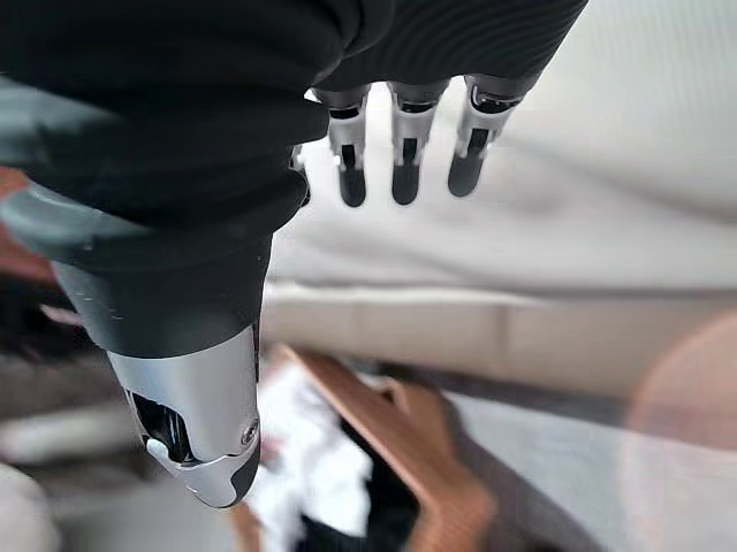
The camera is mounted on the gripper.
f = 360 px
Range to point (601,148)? Approximately 25.1 centimetres.
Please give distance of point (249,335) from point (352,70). It's about 6.9 centimetres.
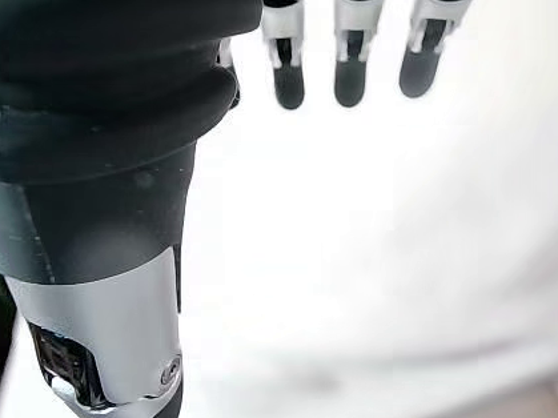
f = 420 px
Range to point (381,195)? Approximately 37.6 centimetres.
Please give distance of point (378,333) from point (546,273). It's about 14.5 centimetres.
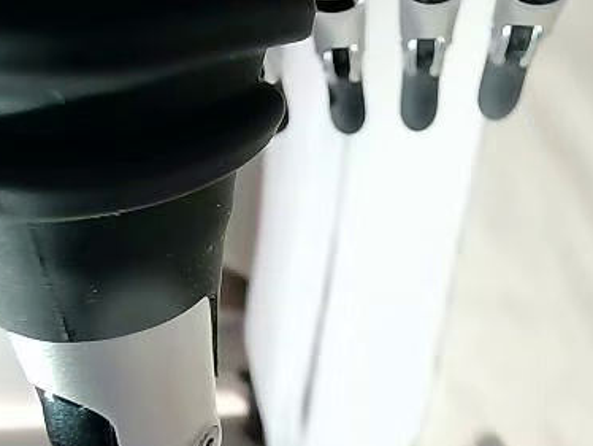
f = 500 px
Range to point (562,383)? Approximately 39.1 centimetres.
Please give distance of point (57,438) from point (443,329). It's about 52.1 centimetres.
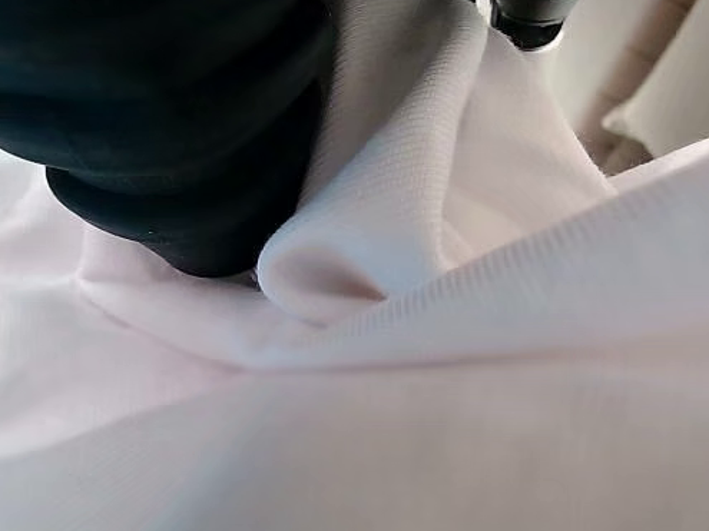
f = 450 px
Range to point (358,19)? Approximately 6.7 centimetres.
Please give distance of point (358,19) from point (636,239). It's about 5.5 centimetres.
